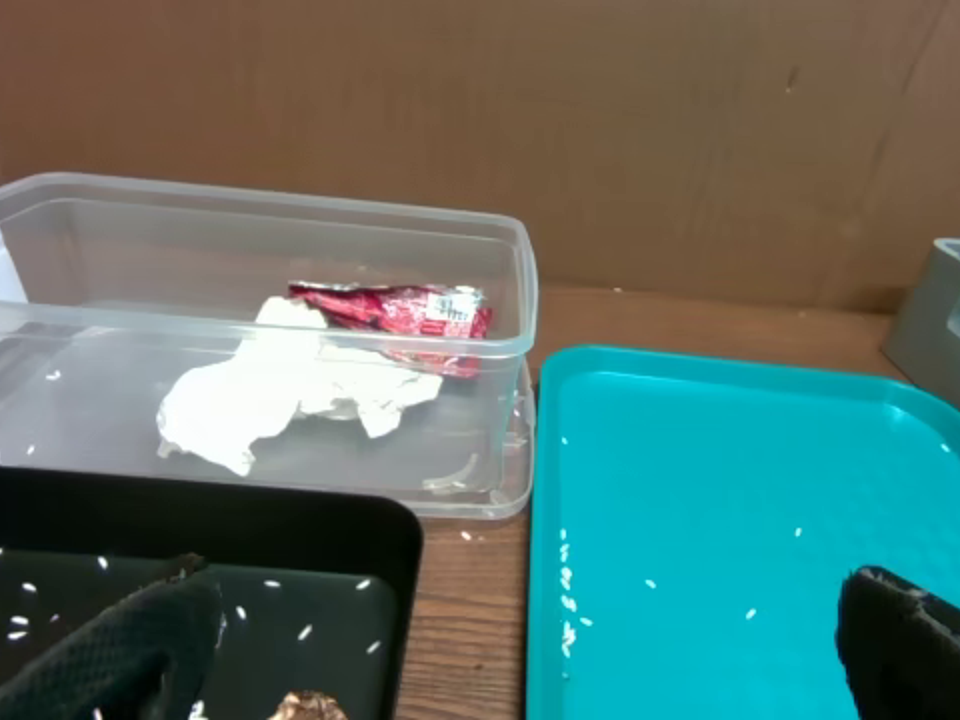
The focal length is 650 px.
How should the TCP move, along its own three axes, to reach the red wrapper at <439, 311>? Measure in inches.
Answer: left by 2.6 inches; down by 3.8 inches; forward by 13.9 inches
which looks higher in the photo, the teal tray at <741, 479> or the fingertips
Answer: the teal tray at <741, 479>
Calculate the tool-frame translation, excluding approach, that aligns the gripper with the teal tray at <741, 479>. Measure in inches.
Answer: right by 5.0 inches; down by 6.4 inches
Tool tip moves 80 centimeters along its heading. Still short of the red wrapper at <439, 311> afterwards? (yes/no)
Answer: no
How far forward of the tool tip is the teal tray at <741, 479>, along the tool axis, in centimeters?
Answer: 24.9 centimeters
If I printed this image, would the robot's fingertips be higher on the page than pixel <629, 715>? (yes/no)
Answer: yes
